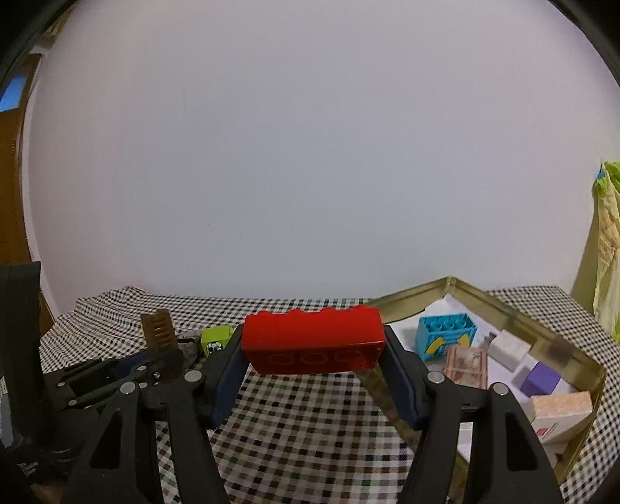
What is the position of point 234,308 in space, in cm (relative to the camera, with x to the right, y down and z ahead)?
(-13.3, 7.2, 38.5)

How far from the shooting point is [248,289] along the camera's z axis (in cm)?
42.4

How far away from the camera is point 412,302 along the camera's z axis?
0.30 metres

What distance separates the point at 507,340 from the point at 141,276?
69.7cm

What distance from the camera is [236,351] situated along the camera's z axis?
9.4 cm

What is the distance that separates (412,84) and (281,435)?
0.46m

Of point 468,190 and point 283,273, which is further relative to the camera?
point 283,273

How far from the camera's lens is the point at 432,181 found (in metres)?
0.31

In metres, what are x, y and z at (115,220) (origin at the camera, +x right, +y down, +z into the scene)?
(-0.490, -0.113, 0.433)

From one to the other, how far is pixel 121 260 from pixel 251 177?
43.0cm

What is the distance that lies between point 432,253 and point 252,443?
35.4 cm

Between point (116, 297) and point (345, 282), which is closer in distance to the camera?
point (345, 282)

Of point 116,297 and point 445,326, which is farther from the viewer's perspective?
point 116,297

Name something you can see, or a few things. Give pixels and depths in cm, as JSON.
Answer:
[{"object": "tray", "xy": [514, 314], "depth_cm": 21.1}, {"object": "red brick", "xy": [313, 343], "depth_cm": 9.8}, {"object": "blue brick", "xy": [446, 335], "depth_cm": 21.1}]

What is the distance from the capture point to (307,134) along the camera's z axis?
1.023 ft

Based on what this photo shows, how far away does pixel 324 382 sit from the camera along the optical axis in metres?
0.23

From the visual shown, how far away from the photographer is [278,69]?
272 mm

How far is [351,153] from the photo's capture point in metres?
0.31
